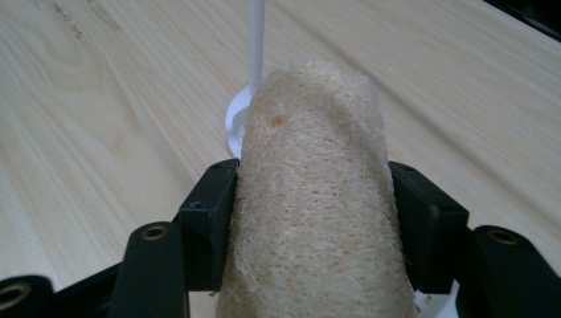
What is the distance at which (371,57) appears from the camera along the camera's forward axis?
0.23 m

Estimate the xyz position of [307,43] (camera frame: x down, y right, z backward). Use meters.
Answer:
(-0.095, 0.023, -0.233)

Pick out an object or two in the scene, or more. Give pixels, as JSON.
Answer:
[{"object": "loofah sponge", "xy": [311, 192]}]

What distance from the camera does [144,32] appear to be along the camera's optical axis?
8.72 inches

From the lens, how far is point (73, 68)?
198 millimetres

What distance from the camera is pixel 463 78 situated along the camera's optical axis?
0.745ft

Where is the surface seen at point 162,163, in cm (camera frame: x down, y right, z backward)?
(0.2, -6.9, -16.8)

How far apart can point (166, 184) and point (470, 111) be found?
21.6cm

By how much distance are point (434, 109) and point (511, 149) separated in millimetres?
56

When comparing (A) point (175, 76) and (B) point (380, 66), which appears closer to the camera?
(A) point (175, 76)

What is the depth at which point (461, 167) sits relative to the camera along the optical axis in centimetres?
18.5

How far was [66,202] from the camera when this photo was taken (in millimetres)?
151

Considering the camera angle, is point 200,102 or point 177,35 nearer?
point 200,102

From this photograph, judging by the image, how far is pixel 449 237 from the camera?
0.07 metres

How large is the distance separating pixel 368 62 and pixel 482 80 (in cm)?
9.3

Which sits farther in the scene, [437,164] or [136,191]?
[437,164]

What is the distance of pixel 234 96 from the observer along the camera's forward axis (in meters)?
0.20

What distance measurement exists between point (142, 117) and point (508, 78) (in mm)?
281
